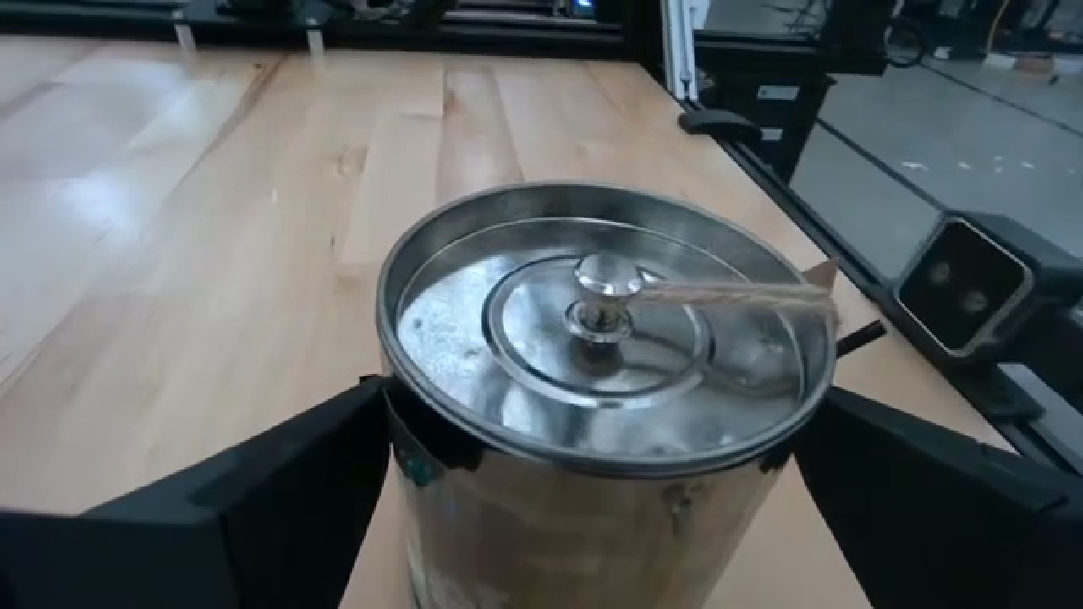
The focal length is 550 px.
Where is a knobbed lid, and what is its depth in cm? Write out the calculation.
Location: (618, 386)
Edges: (382, 277), (828, 382)
Apparent span = √((828 − 382)² + (382 − 277)²) = 458 px
Real span ≈ 7.3 cm
Distance = focal length × real span ÷ apparent span = 550 × 7.3 ÷ 458 = 8.8 cm
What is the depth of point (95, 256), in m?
0.230
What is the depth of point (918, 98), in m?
3.232
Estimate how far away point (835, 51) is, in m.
0.571
